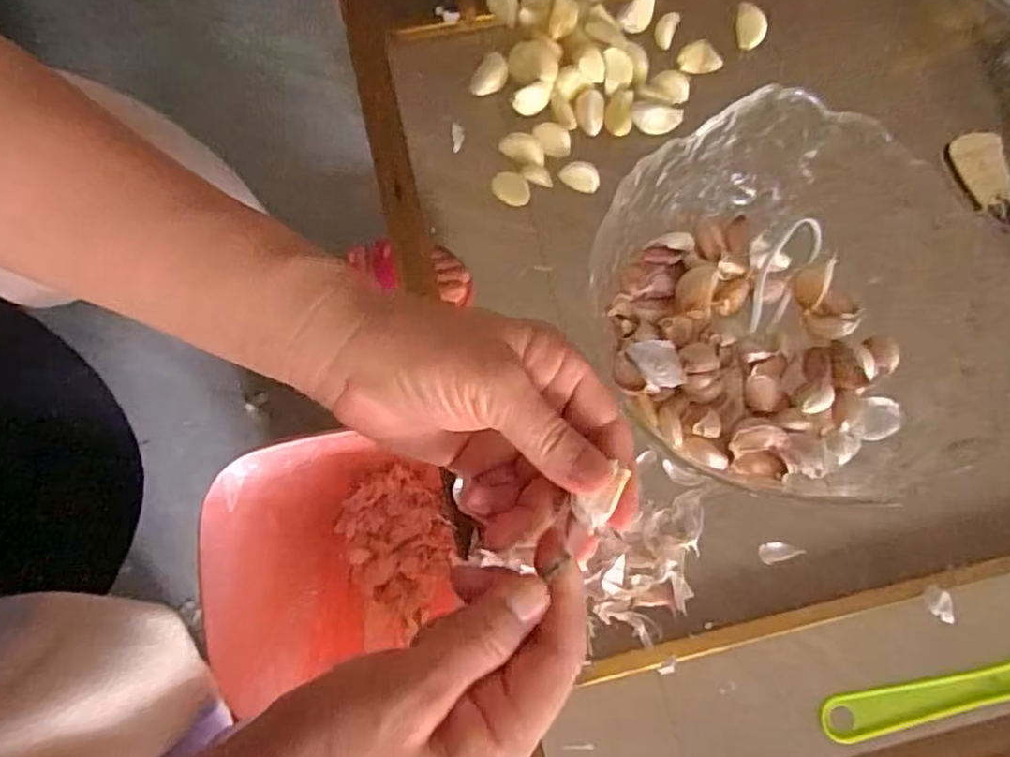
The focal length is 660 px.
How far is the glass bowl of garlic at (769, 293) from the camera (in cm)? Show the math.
Opposite edges: (793, 86), (793, 498)
True size ~ 20.8 cm
Size in the image = 498 - 86 = 412 px
Distance from the camera = focal length * true size / size in the image = 660 * 20.8 / 412 = 33.3 cm
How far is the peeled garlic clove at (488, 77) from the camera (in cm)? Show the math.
Opposite edges: (500, 53), (476, 96)
True size ~ 3.0 cm
Size in the image = sqrt((500 - 476)**2 + (96 - 53)**2) = 49 px
Distance from the camera = focal length * true size / size in the image = 660 * 3.0 / 49 = 40.4 cm
